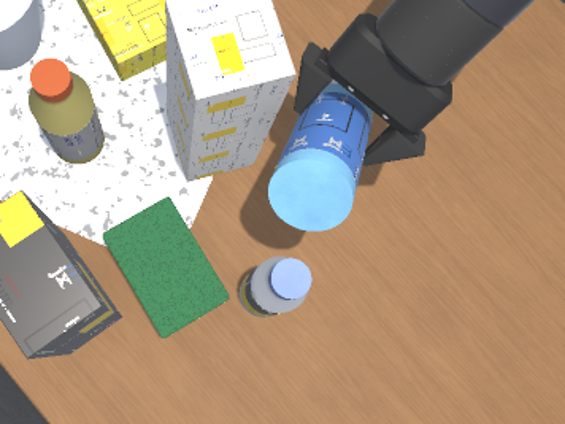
How much depth separates the bottle at (x=321, y=161) from the sponge at (x=165, y=267)? No need to be exact. 11 centimetres
For the spot at pixel (x=56, y=242) and the spot at pixel (x=259, y=415), which is farther from the camera? The spot at pixel (x=259, y=415)
the depth at the spot at pixel (x=462, y=161)? No need to be exact. 65 centimetres
What's the z-distance of the spot at pixel (x=181, y=277) from the camera? No need to be exact. 54 centimetres
Identify whichever of the spot at pixel (x=83, y=10) and the spot at pixel (x=289, y=172) lies farther from the camera. The spot at pixel (x=83, y=10)
how far away is the sponge at (x=165, y=267) from the bottle at (x=321, y=161)
No need to be exact. 19 centimetres
Let me know the depth of the spot at pixel (x=454, y=65). No need to be exact. 44 centimetres
Let me check the distance from the spot at pixel (x=454, y=65) to the spot at pixel (x=289, y=172). No need to be exact. 13 centimetres
